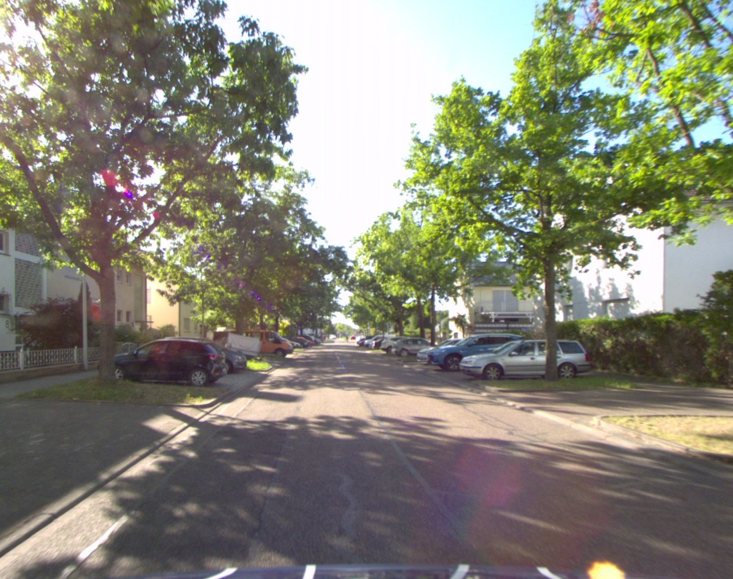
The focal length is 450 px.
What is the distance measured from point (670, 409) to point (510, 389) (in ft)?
13.3

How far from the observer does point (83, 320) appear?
56.0 ft

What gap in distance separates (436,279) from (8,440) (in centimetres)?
2276

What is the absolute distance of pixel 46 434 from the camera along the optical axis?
6.70 meters

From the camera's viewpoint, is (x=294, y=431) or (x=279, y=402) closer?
(x=294, y=431)

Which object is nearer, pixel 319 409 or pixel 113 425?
pixel 113 425

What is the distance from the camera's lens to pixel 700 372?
14104mm

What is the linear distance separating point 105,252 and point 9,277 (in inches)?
469

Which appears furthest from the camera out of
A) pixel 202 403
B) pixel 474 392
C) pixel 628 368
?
pixel 628 368

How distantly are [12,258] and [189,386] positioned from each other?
1189 centimetres

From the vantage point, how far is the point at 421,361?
25607mm

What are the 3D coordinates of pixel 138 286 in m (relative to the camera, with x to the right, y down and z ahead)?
(-17.33, -0.29, 32.32)

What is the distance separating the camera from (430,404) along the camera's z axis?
11.4 metres

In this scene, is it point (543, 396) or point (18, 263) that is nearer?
point (543, 396)

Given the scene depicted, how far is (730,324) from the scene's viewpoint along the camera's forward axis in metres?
13.7

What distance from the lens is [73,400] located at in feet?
31.4

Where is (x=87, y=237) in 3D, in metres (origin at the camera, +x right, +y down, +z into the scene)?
(-6.78, -1.24, 10.31)

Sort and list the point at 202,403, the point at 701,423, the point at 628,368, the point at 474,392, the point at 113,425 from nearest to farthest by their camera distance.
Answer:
the point at 113,425, the point at 701,423, the point at 202,403, the point at 474,392, the point at 628,368

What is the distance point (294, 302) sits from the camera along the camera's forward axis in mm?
48304

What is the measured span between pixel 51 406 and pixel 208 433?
4450 millimetres

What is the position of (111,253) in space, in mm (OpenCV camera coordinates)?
(-6641, -933, 11106)

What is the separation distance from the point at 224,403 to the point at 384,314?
124 ft

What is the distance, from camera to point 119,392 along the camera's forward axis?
10.8 m
